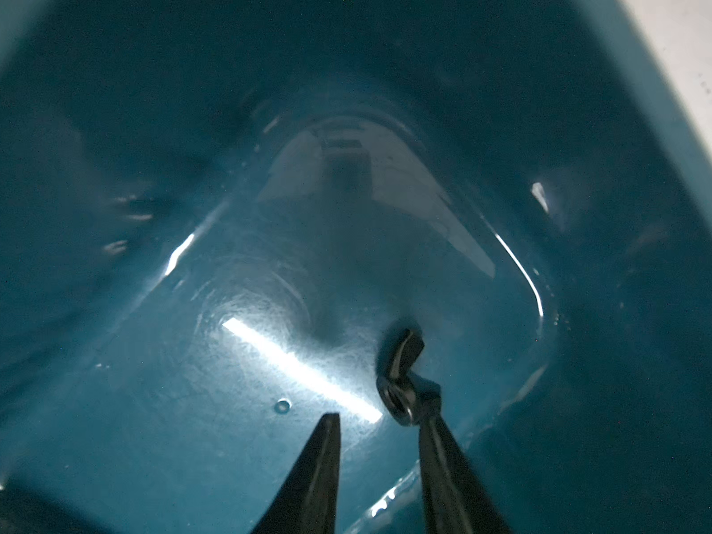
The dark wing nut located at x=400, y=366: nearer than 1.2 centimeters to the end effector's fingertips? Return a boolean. False
